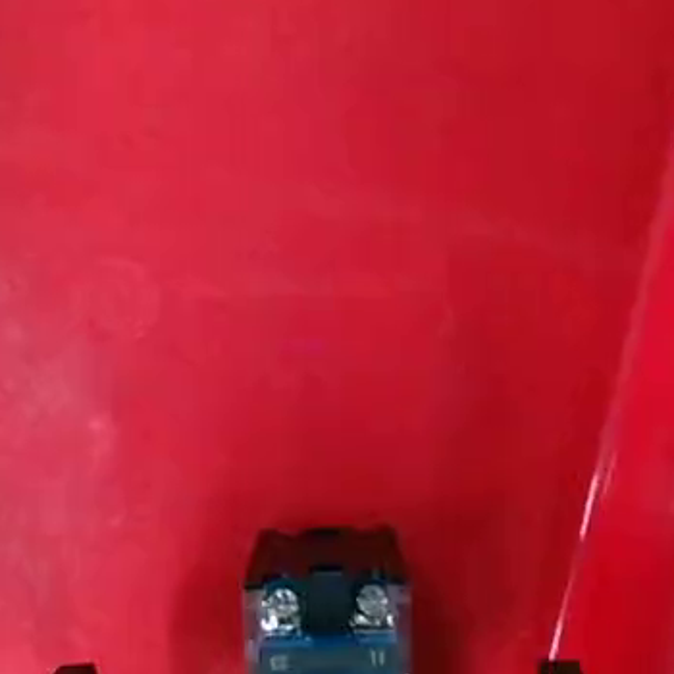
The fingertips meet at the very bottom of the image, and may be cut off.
lateral offset of the glossy red plastic tray located at [39, 232] from the gripper fingers?
Around 5.9cm left.
Tell me how much farther the gripper must advance to line up with the glossy red plastic tray located at [39, 232].
Estimated 0.8cm.
In the hand cam, gripper up or down to aim squarely at the glossy red plastic tray located at [39, 232]?
Move the hand up.
